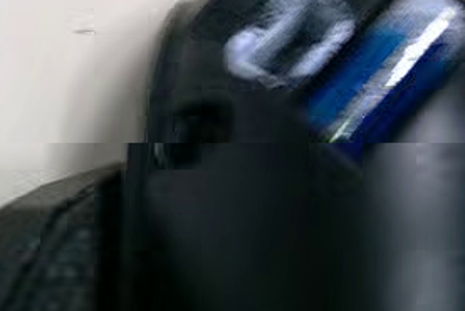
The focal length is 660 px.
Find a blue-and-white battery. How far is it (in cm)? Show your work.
Pixel: (407, 52)
Edge pixels: (358, 37), (422, 99)
Span in the image = sqrt((422 - 358)**2 + (99 - 37)**2) = 89 px
Real span ~ 1.2 cm
Depth = focal length * real span / span in the image = 660 * 1.2 / 89 = 8.9 cm
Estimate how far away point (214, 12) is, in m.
0.097
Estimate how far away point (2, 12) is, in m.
0.115
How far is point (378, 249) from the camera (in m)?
0.084
